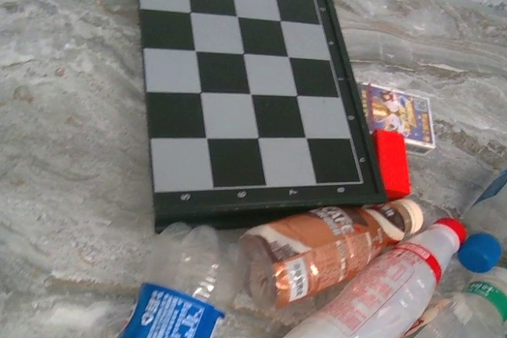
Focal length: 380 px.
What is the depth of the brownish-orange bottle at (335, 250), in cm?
26.9
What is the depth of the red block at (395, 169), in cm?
35.2
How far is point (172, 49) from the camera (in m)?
0.296
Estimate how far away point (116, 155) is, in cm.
29.8
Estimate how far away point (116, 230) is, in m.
0.280
